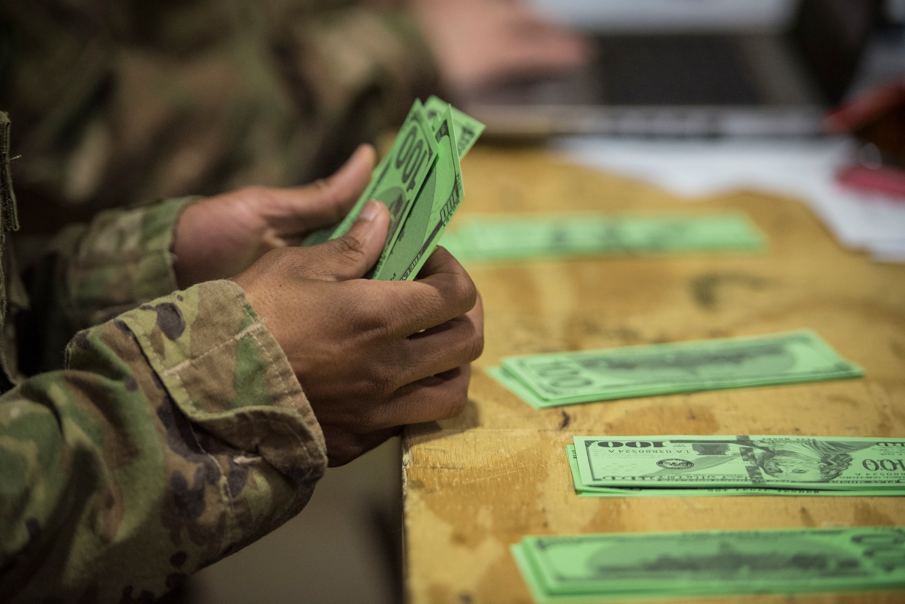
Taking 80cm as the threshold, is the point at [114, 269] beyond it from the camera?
No.

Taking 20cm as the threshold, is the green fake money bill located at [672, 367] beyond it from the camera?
Yes.

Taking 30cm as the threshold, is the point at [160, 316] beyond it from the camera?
Yes.

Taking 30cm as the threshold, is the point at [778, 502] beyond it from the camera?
Yes.

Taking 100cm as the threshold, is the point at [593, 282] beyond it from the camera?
No.

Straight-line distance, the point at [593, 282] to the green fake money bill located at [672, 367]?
10.2cm.

